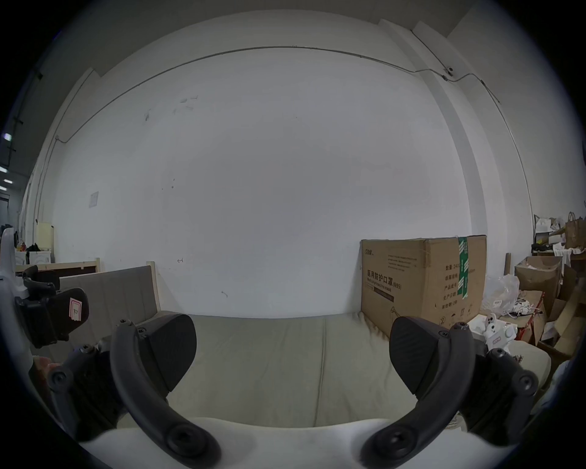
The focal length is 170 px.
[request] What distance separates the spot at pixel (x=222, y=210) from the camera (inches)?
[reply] 42.4 in
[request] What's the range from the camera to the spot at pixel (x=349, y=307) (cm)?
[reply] 108.2 cm
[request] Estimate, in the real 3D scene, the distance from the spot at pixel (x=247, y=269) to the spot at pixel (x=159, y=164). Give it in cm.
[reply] 113.4 cm
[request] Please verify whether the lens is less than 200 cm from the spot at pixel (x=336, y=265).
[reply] Yes
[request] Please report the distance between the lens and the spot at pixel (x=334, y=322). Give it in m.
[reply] 0.933 m
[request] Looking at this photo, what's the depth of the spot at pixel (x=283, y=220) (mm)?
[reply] 1087 mm
